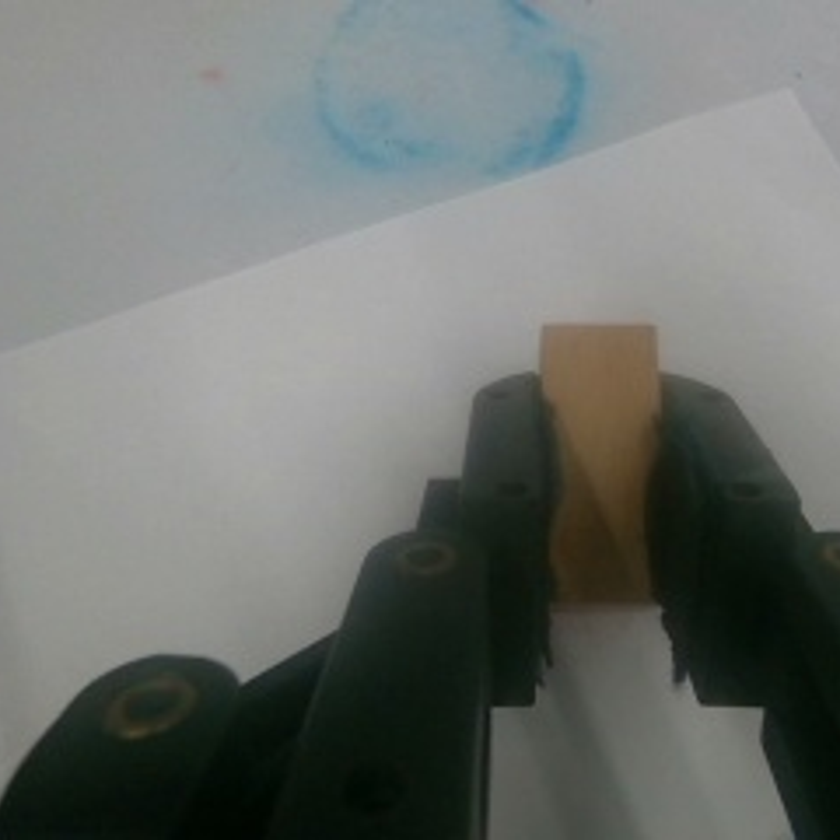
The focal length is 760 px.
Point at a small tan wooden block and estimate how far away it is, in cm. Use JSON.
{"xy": [600, 358], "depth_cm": 9.6}
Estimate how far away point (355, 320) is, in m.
0.12
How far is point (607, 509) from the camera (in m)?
0.09
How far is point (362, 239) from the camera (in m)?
0.13
